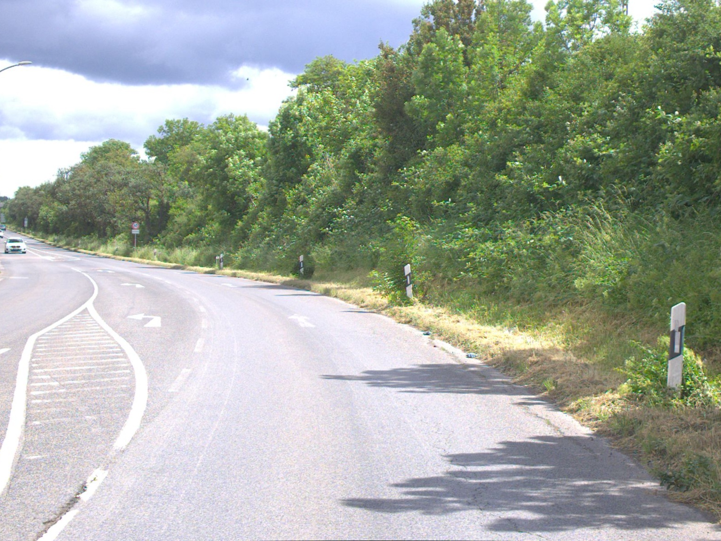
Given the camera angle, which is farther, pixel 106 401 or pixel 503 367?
pixel 503 367

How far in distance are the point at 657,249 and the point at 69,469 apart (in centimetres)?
1160

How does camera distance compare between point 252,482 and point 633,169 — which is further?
point 633,169

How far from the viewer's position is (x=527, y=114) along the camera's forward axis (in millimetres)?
39366

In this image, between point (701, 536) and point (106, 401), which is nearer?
point (701, 536)

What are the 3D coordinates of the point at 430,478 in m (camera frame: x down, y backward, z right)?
(1.38, -10.32, 0.46)

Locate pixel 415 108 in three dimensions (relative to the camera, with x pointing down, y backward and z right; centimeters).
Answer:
(-553, -5310, 188)

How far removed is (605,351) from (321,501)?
10319 mm

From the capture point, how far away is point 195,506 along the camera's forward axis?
8.99 meters

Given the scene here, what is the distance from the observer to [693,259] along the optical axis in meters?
18.9

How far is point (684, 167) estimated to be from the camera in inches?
930

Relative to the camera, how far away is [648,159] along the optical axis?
25.9 m

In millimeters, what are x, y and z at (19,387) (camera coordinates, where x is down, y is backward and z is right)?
(1215, -16226, -3579)

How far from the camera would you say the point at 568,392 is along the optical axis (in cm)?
1537

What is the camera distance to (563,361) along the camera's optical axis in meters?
18.1

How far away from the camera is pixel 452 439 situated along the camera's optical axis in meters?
12.4

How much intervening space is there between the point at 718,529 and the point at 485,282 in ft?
81.8

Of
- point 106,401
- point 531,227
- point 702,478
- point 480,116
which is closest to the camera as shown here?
point 702,478

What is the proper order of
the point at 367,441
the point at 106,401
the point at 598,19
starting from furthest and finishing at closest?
the point at 598,19 > the point at 106,401 > the point at 367,441

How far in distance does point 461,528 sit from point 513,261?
70.0 ft

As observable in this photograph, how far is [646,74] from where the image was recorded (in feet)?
96.9

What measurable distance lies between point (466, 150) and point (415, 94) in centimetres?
942

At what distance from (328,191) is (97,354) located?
165 feet
